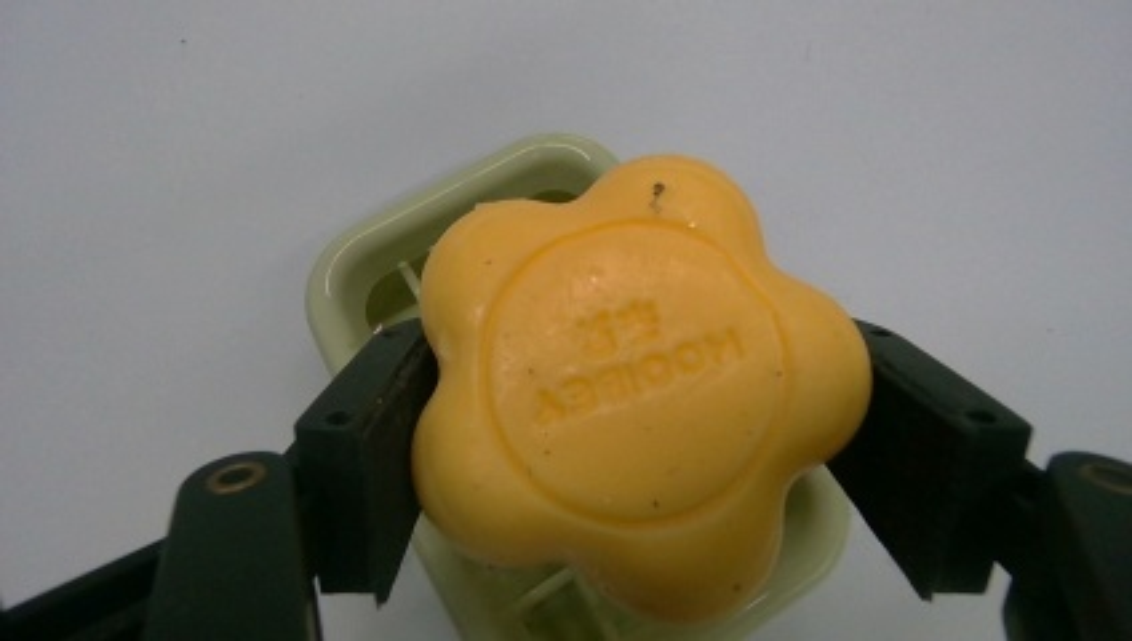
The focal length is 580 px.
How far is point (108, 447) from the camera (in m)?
0.16
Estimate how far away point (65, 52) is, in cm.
19.7
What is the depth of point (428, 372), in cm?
8.5
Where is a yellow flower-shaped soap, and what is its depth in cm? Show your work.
Position in the image: (655, 385)
Edge pixels: (422, 305), (843, 443)
Span in pixels = sqrt((843 - 422)^2 + (443 - 305)^2) = 443 px
Physical span: about 5.7 cm
Distance from the camera = focal length * physical span / span in pixels = 580 * 5.7 / 443 = 7.5 cm
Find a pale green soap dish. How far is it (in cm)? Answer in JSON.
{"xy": [508, 604], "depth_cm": 12.2}
